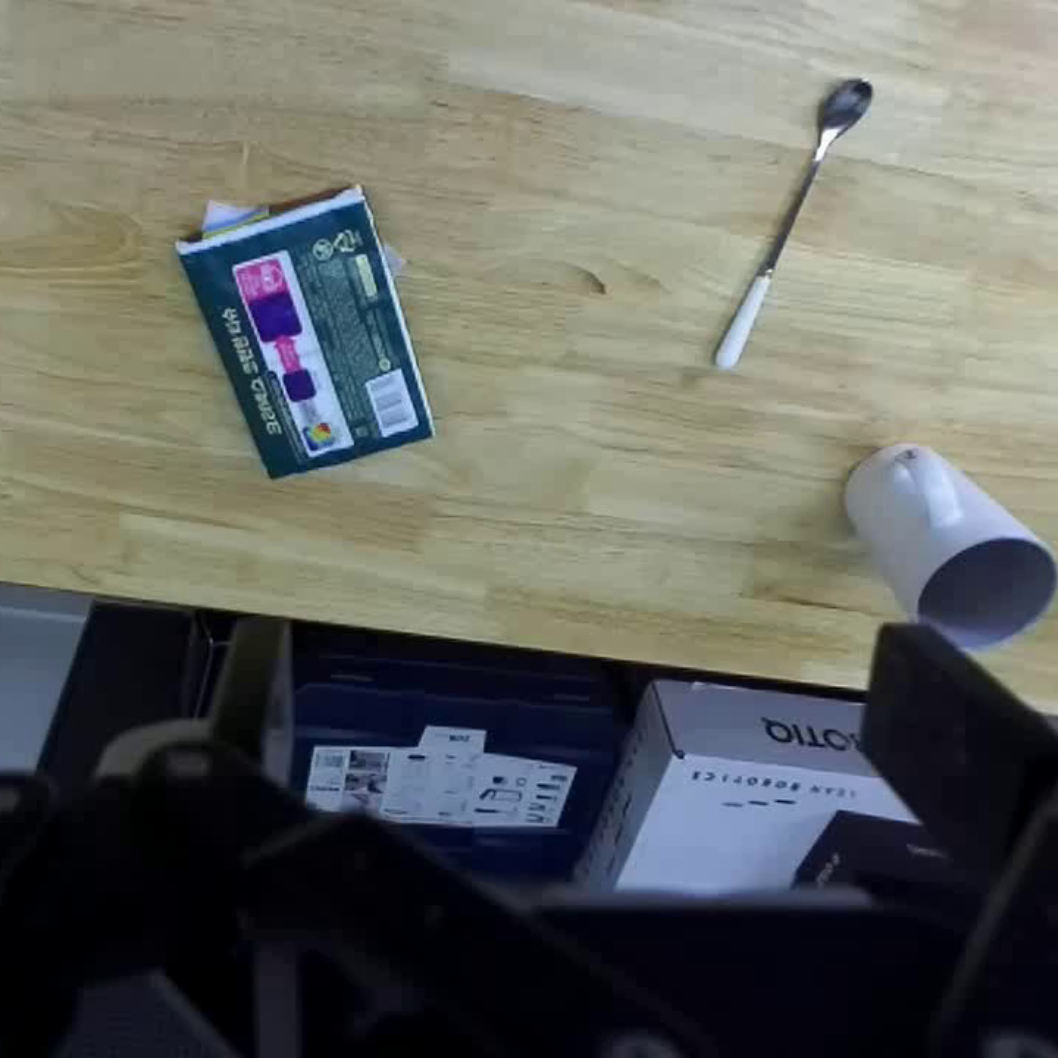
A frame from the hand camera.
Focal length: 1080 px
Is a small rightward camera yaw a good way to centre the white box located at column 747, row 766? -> yes
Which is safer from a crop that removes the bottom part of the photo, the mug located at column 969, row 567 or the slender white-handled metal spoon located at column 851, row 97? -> the slender white-handled metal spoon
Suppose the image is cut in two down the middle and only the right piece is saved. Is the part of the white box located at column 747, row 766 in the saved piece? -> yes
